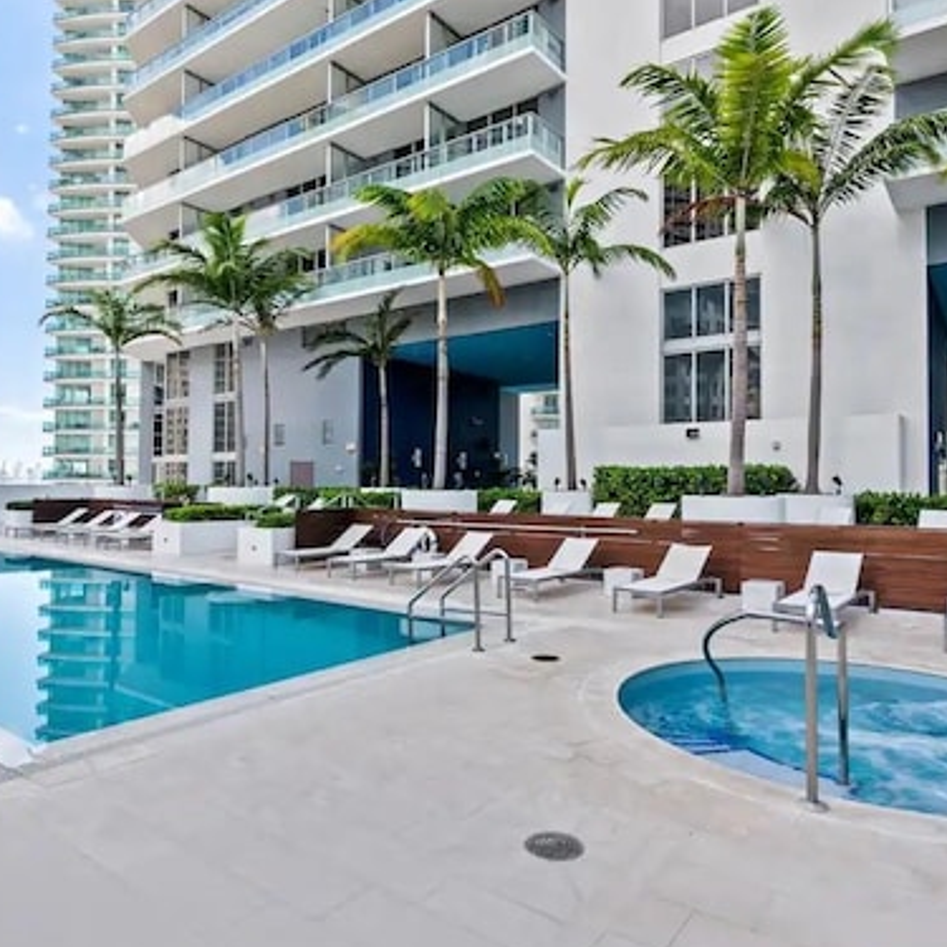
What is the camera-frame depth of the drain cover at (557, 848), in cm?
342.5
